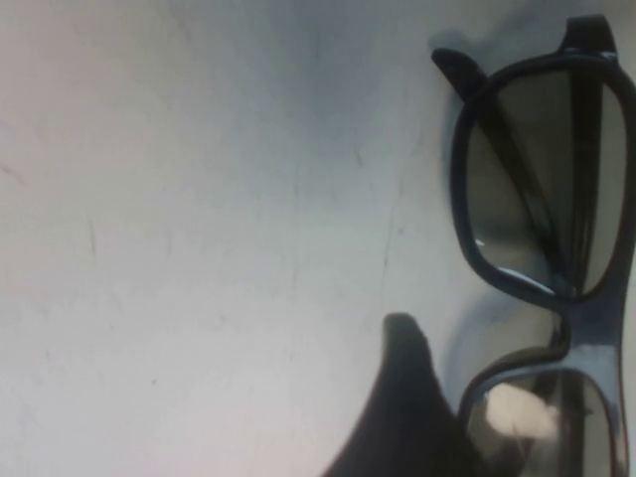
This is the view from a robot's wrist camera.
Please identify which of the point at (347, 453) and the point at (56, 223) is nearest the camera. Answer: the point at (56, 223)
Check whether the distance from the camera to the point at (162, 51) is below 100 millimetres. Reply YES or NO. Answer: NO
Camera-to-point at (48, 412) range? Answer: 179 millimetres
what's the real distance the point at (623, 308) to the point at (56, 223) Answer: 163 millimetres
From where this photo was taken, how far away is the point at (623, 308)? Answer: 177 millimetres
